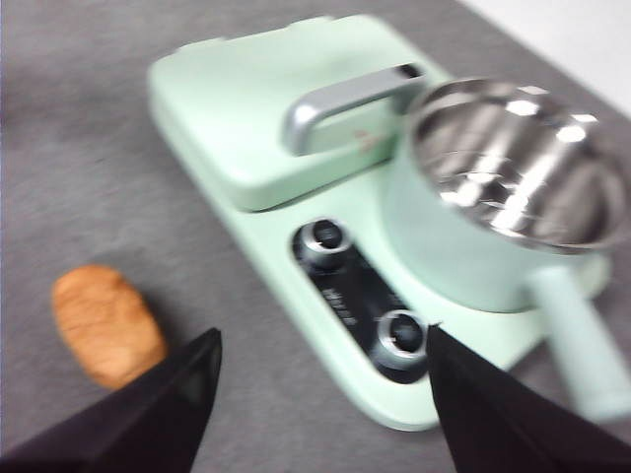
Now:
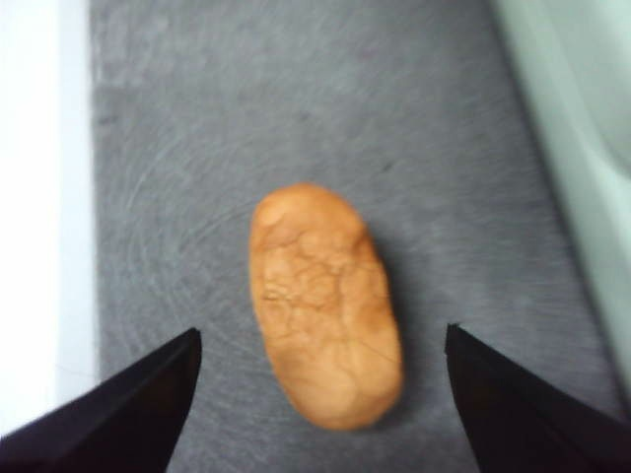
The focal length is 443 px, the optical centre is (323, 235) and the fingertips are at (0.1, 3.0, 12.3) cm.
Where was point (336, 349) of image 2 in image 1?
[116, 338]
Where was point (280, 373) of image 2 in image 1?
[87, 365]
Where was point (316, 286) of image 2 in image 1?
[97, 312]
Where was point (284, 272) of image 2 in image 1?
[77, 312]
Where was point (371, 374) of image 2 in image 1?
[140, 343]
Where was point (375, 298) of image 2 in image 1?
[133, 307]
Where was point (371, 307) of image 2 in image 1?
[131, 312]
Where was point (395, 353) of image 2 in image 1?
[152, 328]
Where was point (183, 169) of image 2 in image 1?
out of view
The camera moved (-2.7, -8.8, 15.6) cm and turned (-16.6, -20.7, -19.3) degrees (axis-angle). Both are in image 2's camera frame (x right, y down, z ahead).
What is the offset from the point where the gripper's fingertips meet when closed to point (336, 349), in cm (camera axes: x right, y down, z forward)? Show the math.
In image 1: (116, 338)
Lens distortion: small
Without the rotation = (116, 338) rotated by (16.6, 20.7, 19.3) degrees = (289, 164)
Disparity in y = 164 − 349 = -185 px
Pixels from centre = 164 − 235 = -71 px
Depth = (focal length × move down − pixels from centre × move ahead) / disparity = (443 × (-8.8) − (-71) × 15.6) / (-185) = (-3898.4 − (-1107.6)) / (-185) = -2790.8 / (-185) = 15.1 cm
Right of the camera = (x − centre x) × depth / focal length = (336 − 323) × 15.1 / 443 = 0.4 cm
Down from the camera = (y − centre y) × depth / focal length = (349 − 235) × 15.1 / 443 = 3.9 cm
Offset = (right, down, depth) − fingertips = (0.4, 3.9, 15.1) − (0.1, 3.0, 12.3) = (0.3, 0.9, 2.8) cm
Is that point where the fingertips would close? no
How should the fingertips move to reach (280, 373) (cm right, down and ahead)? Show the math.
In image 1: (87, 365)
Lens distortion: small
Without the rotation = (87, 365) rotated by (16.6, 20.7, 19.3) degrees = (262, 179)
Disparity in y = 179 − 373 = -194 px
Pixels from centre = 179 − 235 = -56 px
Depth = (focal length × move down − pixels from centre × move ahead) / disparity = (443 × (-8.8) − (-56) × 15.6) / (-194) = (-3898.4 − (-873.6)) / (-194) = -3024.8 / (-194) = 15.6 cm
Right of the camera = (x − centre x) × depth / focal length = (280 − 323) × 15.6 / 443 = -1.5 cm
Down from the camera = (y − centre y) × depth / focal length = (373 − 235) × 15.6 / 443 = 4.9 cm
Offset = (right, down, depth) − fingertips = (-1.5, 4.9, 15.6) − (0.1, 3.0, 12.3) = (-1.6, 1.9, 3.3) cm
Is that point where the fingertips would close? no
